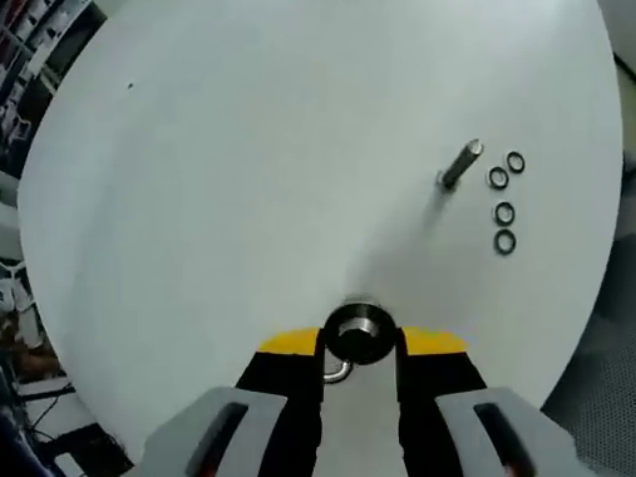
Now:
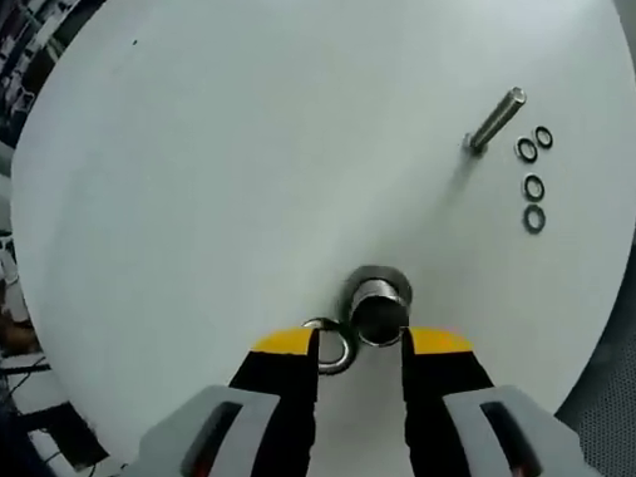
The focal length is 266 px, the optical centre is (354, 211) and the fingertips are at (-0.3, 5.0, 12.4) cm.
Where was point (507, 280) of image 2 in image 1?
[481, 299]
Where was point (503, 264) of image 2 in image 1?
[476, 285]
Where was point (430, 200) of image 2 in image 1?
[408, 234]
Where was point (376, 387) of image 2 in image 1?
[373, 392]
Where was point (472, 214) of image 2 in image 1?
[445, 244]
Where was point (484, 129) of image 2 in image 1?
[452, 172]
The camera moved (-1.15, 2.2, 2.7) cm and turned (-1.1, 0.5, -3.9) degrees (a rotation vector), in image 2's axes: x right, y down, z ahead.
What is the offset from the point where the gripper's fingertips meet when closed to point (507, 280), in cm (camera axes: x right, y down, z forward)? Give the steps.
Same point in image 1: (481, 299)
Lens distortion: too large to triangulate
Estimated depth ≈ 14.1 cm
Right of the camera ≈ 9.4 cm
Down from the camera ≈ 4.3 cm
From the fingertips = (right, down, depth) - fingertips = (9.4, 4.3, 14.1) - (-0.3, 5.0, 12.4) = (9.7, -0.7, 1.7) cm
Would closing now pinch that exact spot? no
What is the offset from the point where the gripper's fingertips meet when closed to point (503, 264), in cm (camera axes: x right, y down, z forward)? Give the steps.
Same point in image 1: (476, 285)
Lens distortion: too large to triangulate
Estimated depth ≈ 14.3 cm
Right of the camera ≈ 9.1 cm
Down from the camera ≈ 3.3 cm
From the fingertips = (right, down, depth) - fingertips = (9.1, 3.3, 14.3) - (-0.3, 5.0, 12.4) = (9.4, -1.7, 1.9) cm
Would closing now pinch that exact spot? no
